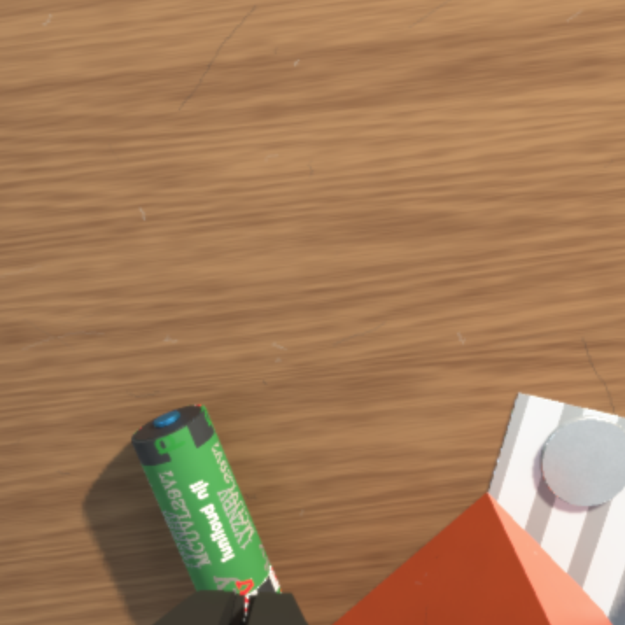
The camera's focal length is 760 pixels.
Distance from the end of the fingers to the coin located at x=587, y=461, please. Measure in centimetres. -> 9.0 centimetres from the fingertips.
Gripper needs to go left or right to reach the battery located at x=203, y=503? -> Pretty sure it's left.
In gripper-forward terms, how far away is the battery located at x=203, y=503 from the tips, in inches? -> 1.0 inches.
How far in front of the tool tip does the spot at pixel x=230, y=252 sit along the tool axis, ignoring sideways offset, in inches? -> About 1.7 inches.
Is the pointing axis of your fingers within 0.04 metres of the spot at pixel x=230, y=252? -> nope
